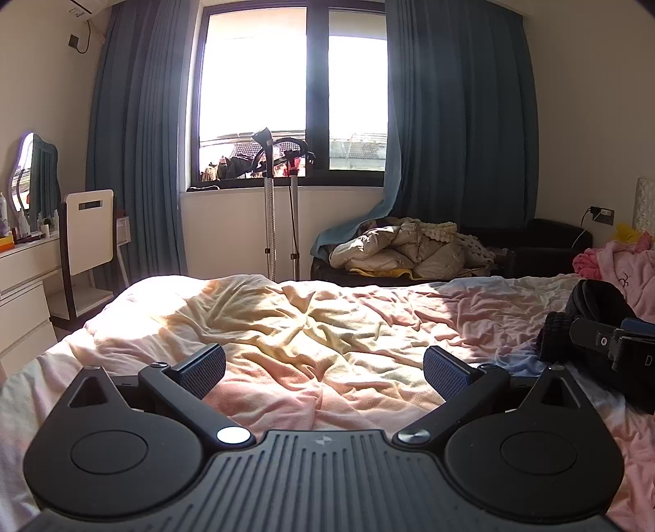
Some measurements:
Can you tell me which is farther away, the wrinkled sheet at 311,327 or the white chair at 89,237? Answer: the white chair
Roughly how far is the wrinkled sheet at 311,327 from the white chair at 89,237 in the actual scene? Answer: about 1.13 m
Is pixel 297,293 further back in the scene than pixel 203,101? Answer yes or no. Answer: no
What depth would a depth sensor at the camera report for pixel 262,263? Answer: about 1.79 m
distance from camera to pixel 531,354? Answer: about 0.41 m
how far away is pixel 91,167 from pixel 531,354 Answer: about 2.26 m
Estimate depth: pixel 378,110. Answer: about 1.76 m
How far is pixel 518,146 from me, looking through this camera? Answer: about 1.67 m
